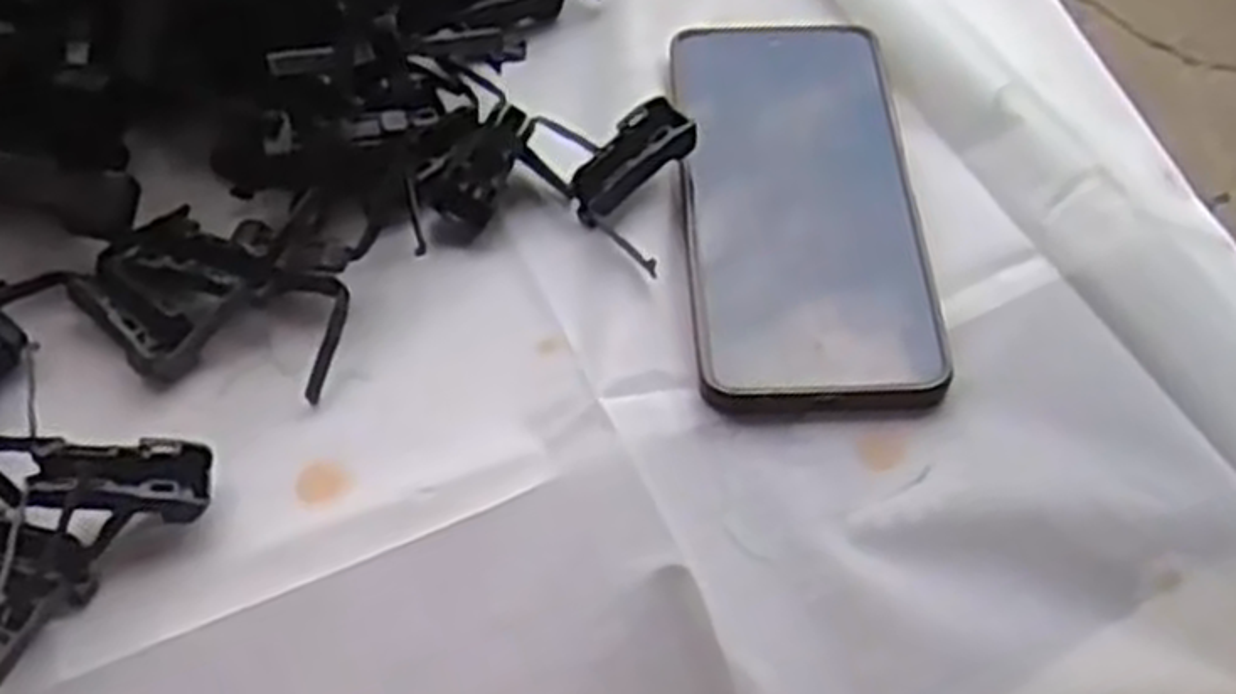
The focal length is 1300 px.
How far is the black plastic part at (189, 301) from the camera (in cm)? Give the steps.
Edge pixels: (64, 283), (340, 337)
Actual span across the view ≈ 8.7 cm
Apparent span = sqrt((340 - 64)^2 + (337 - 283)^2) = 281 px
Distance = focal length * actual span / apparent span = 1300 * 8.7 / 281 = 40.2 cm
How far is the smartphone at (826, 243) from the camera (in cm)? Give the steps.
Edge pixels: (792, 26), (827, 409)
Actual span across the view ≈ 13.3 cm
Apparent span = sqrt((827 - 792)^2 + (409 - 26)^2) = 385 px
Distance = focal length * actual span / apparent span = 1300 * 13.3 / 385 = 44.9 cm
